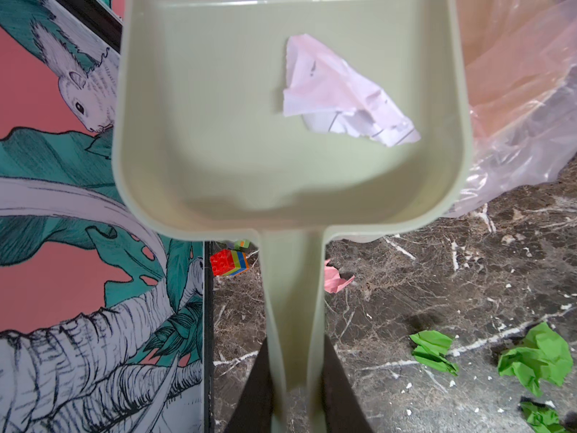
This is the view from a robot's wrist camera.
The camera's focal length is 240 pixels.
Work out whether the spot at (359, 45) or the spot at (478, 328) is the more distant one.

spot at (478, 328)

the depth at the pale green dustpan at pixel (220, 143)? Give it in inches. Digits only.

4.2

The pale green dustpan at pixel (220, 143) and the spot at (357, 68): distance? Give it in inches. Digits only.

2.6

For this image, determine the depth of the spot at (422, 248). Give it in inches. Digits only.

14.6

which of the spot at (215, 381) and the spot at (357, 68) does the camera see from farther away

spot at (215, 381)

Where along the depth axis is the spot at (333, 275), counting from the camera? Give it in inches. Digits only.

15.9

